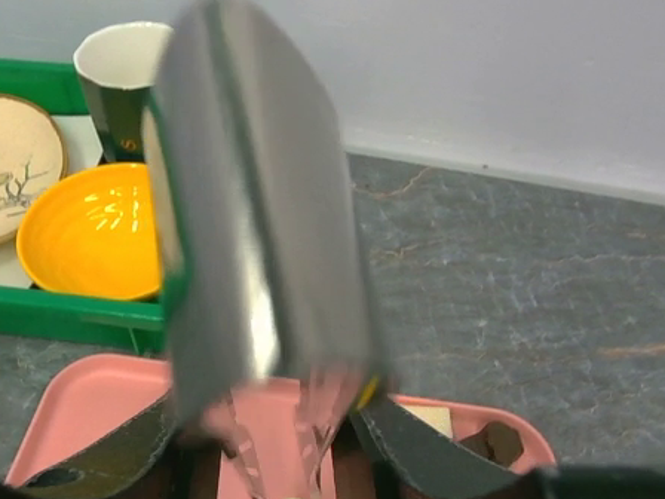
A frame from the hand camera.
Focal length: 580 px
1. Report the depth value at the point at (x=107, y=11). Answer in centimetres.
49.9
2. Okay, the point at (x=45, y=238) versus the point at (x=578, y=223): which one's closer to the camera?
point at (x=45, y=238)
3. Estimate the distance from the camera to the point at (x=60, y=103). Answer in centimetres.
49.4
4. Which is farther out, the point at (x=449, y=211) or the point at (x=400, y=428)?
point at (x=449, y=211)
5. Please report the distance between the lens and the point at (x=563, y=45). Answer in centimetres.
46.8
